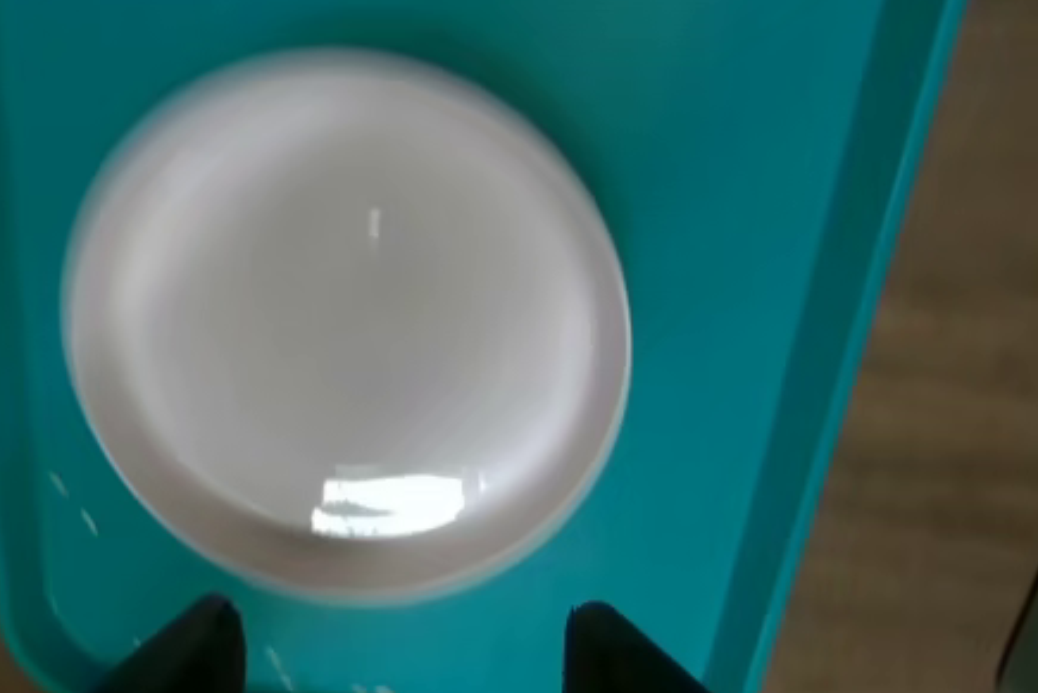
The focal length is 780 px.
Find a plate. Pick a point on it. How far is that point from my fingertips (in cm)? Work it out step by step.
Where the fingertips would meet: pixel (400, 633), depth ≈ 9.5 cm
Plate: pixel (348, 334), depth ≈ 26.3 cm
Forward = object depth − fingertip depth = 26.3 − 9.5 = 16.8 cm
Right of the fingertips ≈ -1.9 cm
Down from the fingertips ≈ -4.2 cm
Total distance = √(forward² + right² + down²) = √(16.8² + (-1.9)² + (-4.2)²) = 17.4 cm
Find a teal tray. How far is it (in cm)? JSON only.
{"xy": [720, 58], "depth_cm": 23.2}
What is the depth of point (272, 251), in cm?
25.6
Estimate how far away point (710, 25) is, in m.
0.23
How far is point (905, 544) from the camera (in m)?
0.28
